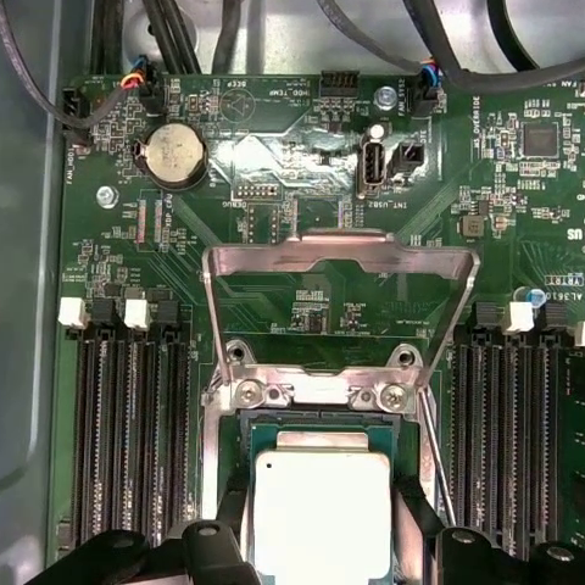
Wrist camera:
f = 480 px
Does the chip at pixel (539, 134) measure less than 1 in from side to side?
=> yes
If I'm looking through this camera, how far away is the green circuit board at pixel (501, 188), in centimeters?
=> About 16.0 cm.
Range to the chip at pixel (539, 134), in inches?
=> Around 6.3 in.
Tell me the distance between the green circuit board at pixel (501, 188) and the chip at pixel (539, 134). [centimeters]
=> ~2.2 cm
